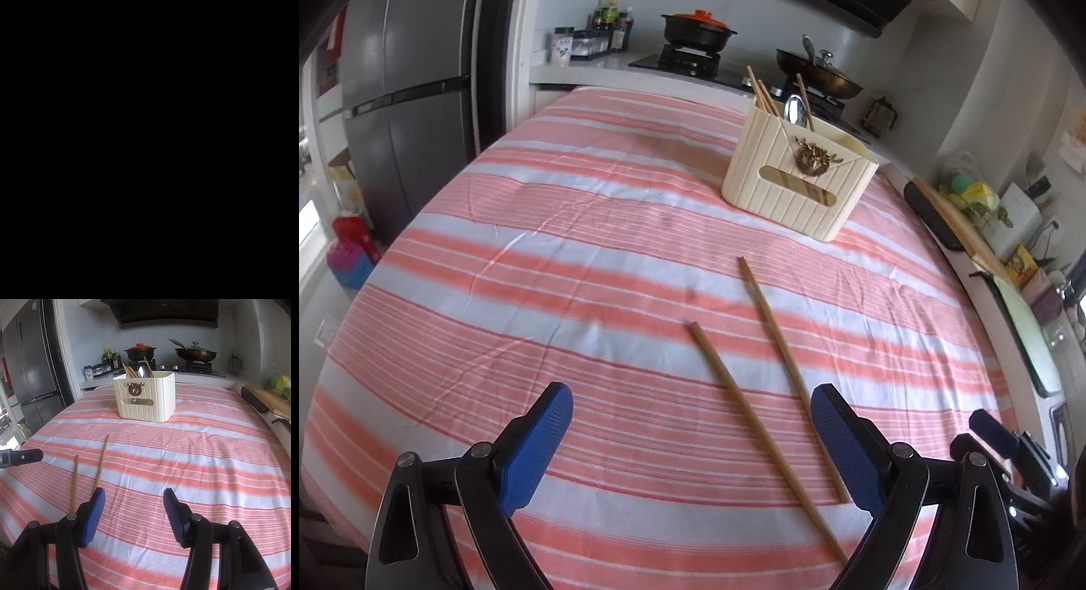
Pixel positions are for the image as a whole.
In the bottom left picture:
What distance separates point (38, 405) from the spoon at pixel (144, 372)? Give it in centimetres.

117.9 cm

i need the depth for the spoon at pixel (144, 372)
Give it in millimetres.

407 mm

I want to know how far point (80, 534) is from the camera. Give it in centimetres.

5.9 cm

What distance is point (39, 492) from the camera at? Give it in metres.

0.206 m

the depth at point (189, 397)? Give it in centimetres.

52.1 cm

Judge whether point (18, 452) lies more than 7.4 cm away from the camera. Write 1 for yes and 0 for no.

1

